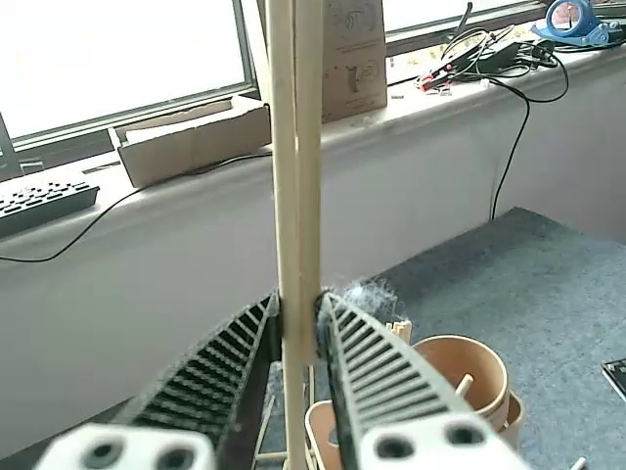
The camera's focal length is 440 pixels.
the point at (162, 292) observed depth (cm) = 60.5
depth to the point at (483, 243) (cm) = 82.4
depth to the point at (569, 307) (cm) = 65.4
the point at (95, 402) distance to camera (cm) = 60.7
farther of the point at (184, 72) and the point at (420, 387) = point at (184, 72)
